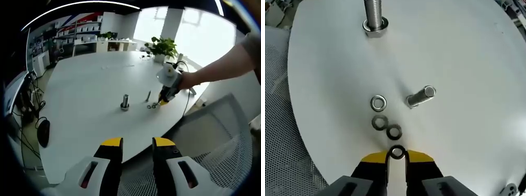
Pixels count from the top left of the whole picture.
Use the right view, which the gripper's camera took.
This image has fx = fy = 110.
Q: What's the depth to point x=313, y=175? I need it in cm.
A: 10.9 cm
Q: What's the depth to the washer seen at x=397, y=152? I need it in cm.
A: 12.4 cm
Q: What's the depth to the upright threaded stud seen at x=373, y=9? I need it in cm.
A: 9.8 cm
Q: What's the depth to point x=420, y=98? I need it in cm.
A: 8.8 cm
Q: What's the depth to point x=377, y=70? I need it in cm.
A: 14.0 cm
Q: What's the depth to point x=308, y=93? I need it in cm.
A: 12.7 cm
